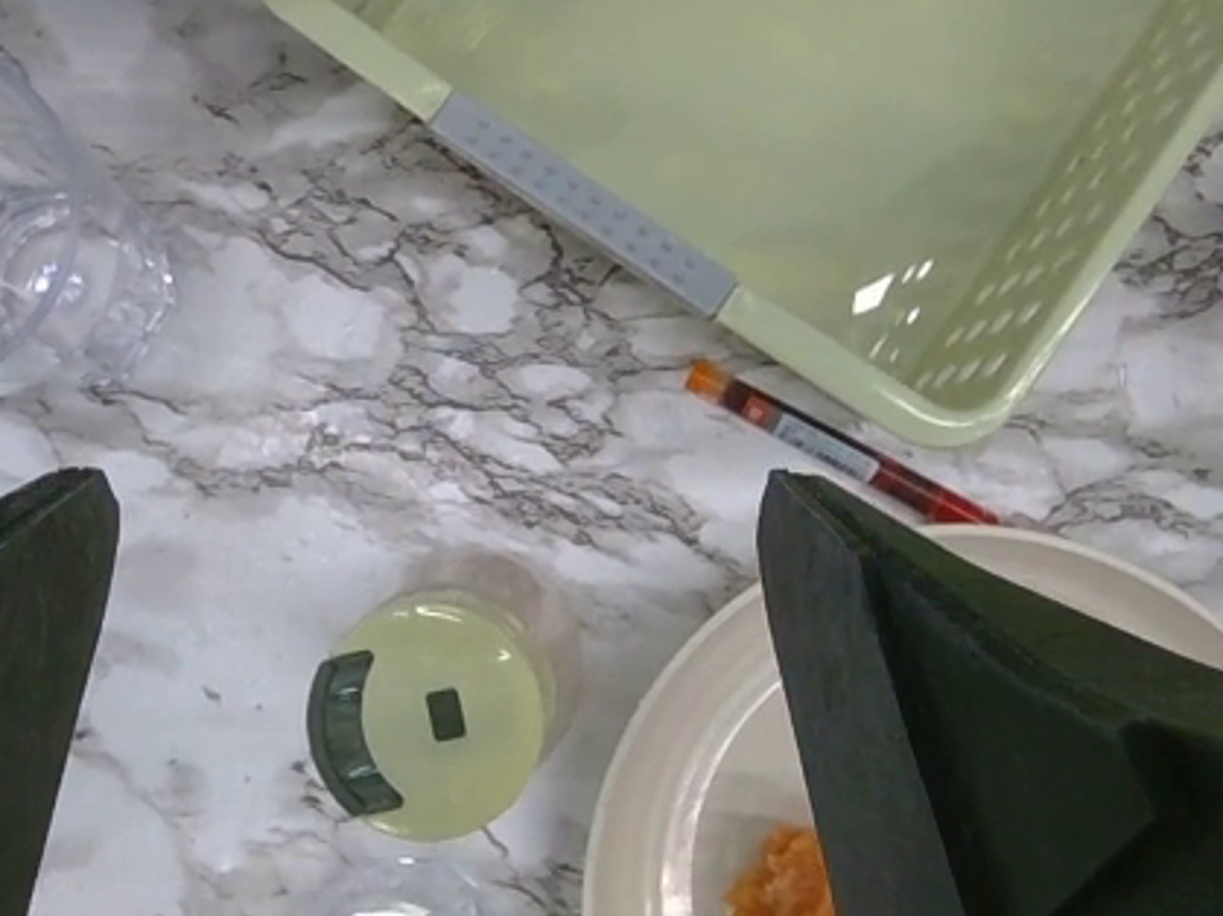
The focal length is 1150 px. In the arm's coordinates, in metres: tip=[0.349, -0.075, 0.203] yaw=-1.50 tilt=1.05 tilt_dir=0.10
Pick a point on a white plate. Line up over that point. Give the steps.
White plate: at (704, 765)
Spot straight below the gripper: (503, 534)
Offset right in the image ≈ 0.056 m
Offset up in the image ≈ -0.064 m
Image right, in the arm's axes = (cos(yaw), sin(yaw)) = (cos(-1.50), sin(-1.50)) = (0.071, -0.997)
Image up, in the arm's axes = (-sin(yaw), cos(yaw)) = (0.997, 0.071)
Move = offset right × image right + offset up × image up = 0.056 × (0.071, -0.997) + (-0.064) × (0.997, 0.071) = (-0.060, -0.060) m
New position = tip + move = (0.349, -0.075) + (-0.060, -0.060) = (0.289, -0.135) m
Length of the move = √((-0.060)² + (-0.060)²) = 0.085 m
Lined up to begin with (within 0.02 m)? 0.085 ≥ 0.02, so no
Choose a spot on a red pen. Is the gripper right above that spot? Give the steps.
Red pen: at (713, 383)
Spot straight below the gripper: (503, 534)
Offset right in the image ≈ 0.061 m
Offset up in the image ≈ 0.043 m
Image right, in the arm's axes = (cos(yaw), sin(yaw)) = (cos(-1.50), sin(-1.50)) = (0.071, -0.997)
Image up, in the arm's axes = (-sin(yaw), cos(yaw)) = (0.997, 0.071)
Move = offset right × image right + offset up × image up = 0.061 × (0.071, -0.997) + 0.043 × (0.997, 0.071) = (0.047, -0.058) m
New position = tip + move = (0.349, -0.075) + (0.047, -0.058) = (0.396, -0.133) m
Length of the move = √(0.047² + (-0.058)²) = 0.075 m
Lined up (within 0.02 m)? 0.075 ≥ 0.02, so no
